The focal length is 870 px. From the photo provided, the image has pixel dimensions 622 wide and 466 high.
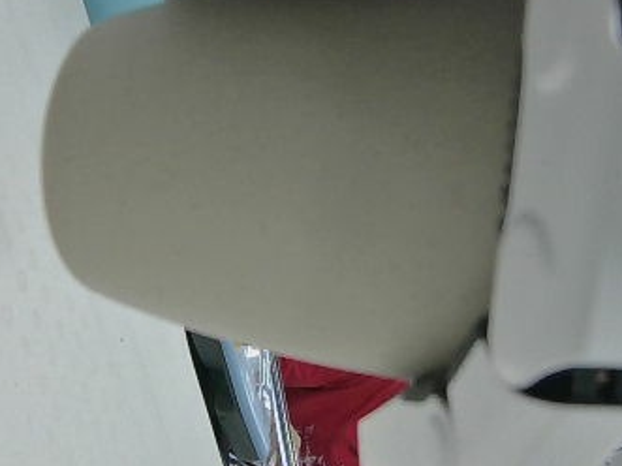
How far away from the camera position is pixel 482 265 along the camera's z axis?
103mm

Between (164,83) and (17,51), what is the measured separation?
0.860 ft

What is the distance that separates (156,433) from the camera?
0.475 m

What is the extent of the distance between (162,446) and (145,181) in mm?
377

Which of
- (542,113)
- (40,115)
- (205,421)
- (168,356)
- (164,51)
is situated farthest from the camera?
(205,421)

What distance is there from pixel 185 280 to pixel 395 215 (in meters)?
0.037

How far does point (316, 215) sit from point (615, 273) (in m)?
0.041

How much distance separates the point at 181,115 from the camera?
0.402 ft

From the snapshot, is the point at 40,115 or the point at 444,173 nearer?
the point at 444,173

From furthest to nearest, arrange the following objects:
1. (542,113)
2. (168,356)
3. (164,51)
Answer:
(168,356)
(164,51)
(542,113)

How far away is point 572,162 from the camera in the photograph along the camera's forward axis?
0.260ft

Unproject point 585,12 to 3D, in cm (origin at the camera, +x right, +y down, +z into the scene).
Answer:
(2.4, -1.9, 7.6)

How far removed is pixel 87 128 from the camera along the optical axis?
5.24 inches

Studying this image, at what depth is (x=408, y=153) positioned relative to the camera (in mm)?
104

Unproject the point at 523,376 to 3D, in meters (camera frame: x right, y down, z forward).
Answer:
(0.021, 0.014, 0.087)

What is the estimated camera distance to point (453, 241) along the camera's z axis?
0.337 feet

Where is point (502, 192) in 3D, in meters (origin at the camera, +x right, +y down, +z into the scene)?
(0.021, -0.004, 0.094)

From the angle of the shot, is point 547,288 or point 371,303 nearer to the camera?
point 547,288

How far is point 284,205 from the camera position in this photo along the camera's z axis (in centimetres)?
11.3

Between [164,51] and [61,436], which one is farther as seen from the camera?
[61,436]

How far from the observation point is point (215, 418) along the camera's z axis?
0.730m

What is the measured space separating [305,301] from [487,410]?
0.099 feet
